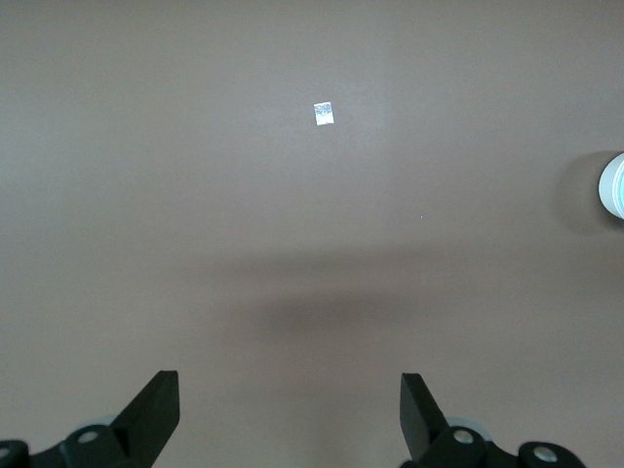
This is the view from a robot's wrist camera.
Prompt: Estimate how far from the lens the spot at (458, 120) is. Report lengths in mm.
Response: 535mm

Prompt: Estimate how far from the lens the spot at (146, 399) is. Report lengths in mm.
Response: 125mm

Prompt: Estimate how far from the lens the spot at (383, 351) is. Report lengths in mm.
Response: 597mm

Prompt: Estimate how far from the lens the spot at (46, 72) is. Report lengths in mm.
Response: 541mm

